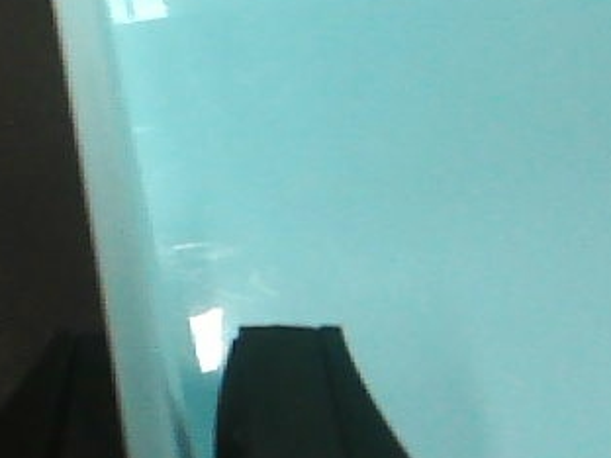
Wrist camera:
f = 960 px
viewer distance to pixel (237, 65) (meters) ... 0.210
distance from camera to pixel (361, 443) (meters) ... 0.091
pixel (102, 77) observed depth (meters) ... 0.125
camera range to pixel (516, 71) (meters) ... 0.215
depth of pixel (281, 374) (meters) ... 0.098
